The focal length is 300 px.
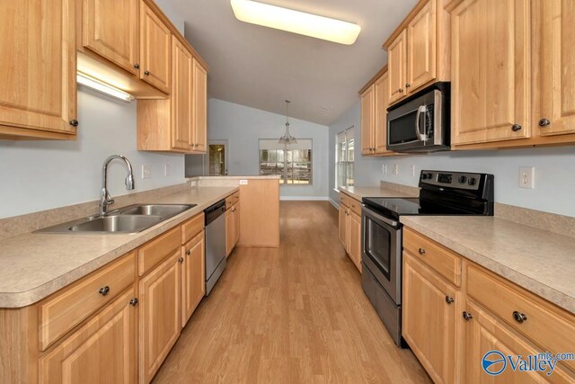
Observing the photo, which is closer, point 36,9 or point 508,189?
point 36,9

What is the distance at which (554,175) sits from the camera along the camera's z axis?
1419mm

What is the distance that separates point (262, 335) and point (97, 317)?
1.27m

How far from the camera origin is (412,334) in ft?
5.69

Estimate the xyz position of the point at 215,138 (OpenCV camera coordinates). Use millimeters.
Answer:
(-2302, -1687, 9617)

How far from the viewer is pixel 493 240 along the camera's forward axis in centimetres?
125

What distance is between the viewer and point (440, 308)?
1393mm

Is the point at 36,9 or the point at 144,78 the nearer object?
the point at 36,9

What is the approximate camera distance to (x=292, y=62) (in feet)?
14.6

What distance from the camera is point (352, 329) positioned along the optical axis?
2174 millimetres

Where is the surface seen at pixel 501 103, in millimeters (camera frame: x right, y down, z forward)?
(938, -386, 1323)

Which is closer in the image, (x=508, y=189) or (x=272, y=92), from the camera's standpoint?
(x=508, y=189)

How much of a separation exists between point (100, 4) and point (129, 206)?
1.27 metres

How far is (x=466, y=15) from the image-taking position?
1.58 metres

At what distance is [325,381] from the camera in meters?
1.65

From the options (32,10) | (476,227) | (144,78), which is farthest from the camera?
(144,78)

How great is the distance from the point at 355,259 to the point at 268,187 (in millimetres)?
1592

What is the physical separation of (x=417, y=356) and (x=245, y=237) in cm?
291

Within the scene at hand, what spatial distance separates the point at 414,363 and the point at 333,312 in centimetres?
74

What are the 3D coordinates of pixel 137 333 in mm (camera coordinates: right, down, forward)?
(-674, 635, 1360)

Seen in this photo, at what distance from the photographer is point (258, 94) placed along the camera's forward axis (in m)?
7.32

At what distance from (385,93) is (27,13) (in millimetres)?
2699

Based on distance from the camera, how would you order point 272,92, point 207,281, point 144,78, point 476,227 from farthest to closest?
point 272,92, point 207,281, point 144,78, point 476,227
